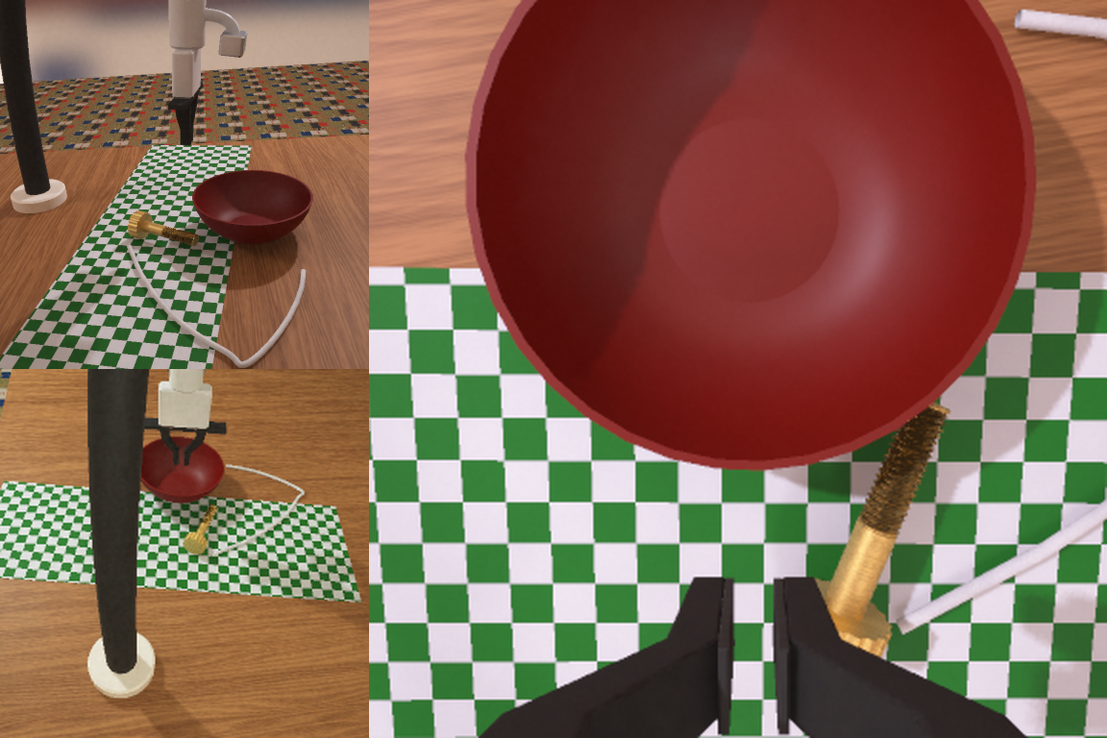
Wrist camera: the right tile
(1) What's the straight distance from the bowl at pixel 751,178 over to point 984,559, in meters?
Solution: A straight line from the bowl at pixel 751,178 to point 984,559 would be 0.176 meters long.
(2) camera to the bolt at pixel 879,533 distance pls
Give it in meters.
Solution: The camera sees the bolt at pixel 879,533 at a depth of 0.226 meters.
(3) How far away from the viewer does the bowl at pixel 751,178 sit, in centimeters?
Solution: From the lens, the bowl at pixel 751,178 is about 23.0 centimeters away.
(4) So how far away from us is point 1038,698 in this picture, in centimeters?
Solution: Point 1038,698 has a depth from the camera of 26.4 centimeters.
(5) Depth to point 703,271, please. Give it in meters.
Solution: Point 703,271 lies at roughly 0.235 meters from the camera.
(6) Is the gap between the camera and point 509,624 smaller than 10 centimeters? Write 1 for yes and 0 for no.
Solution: 0
